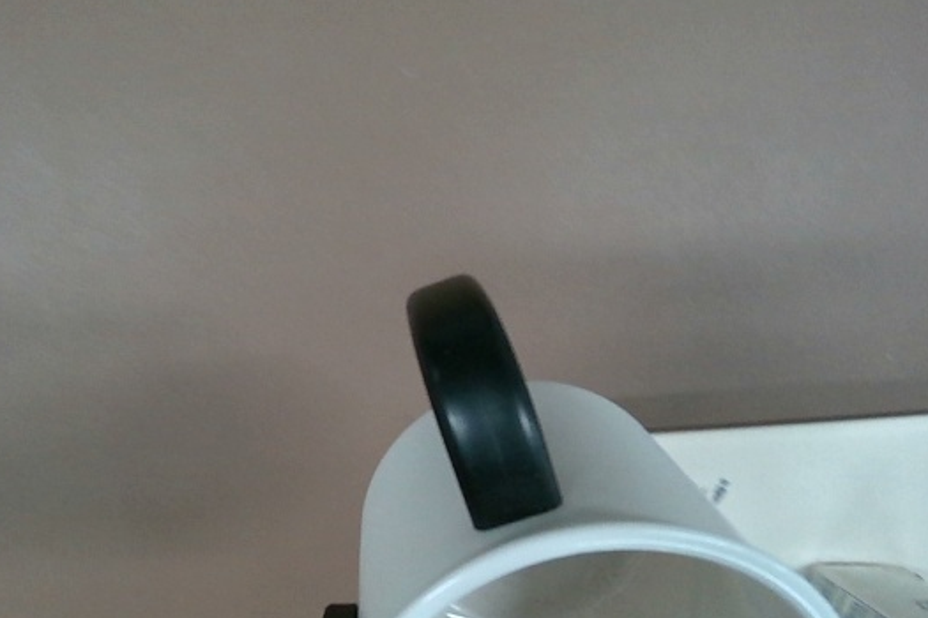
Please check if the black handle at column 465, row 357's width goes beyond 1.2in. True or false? False.
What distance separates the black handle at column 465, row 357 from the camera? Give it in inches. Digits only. 5
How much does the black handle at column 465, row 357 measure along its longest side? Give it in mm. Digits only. 46
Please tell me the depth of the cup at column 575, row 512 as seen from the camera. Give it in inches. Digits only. 5
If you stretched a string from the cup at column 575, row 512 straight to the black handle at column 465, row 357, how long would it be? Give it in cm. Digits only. 3
